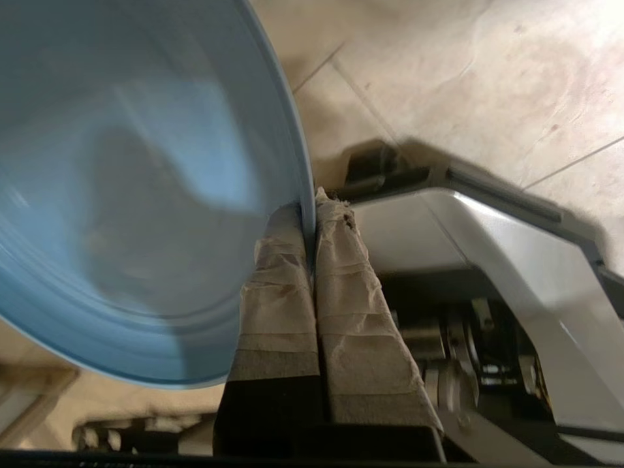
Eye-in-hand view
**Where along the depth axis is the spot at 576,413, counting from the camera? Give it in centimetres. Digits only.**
49.4

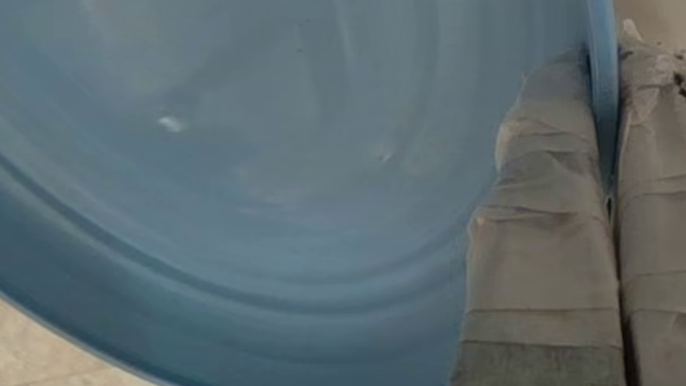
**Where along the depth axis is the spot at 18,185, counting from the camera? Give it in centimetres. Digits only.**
22.4

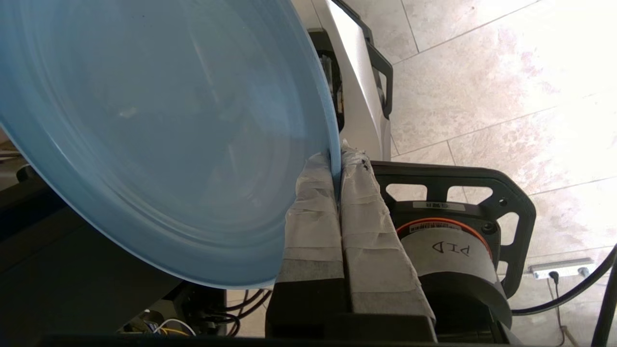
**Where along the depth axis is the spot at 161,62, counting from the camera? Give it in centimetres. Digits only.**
16.4

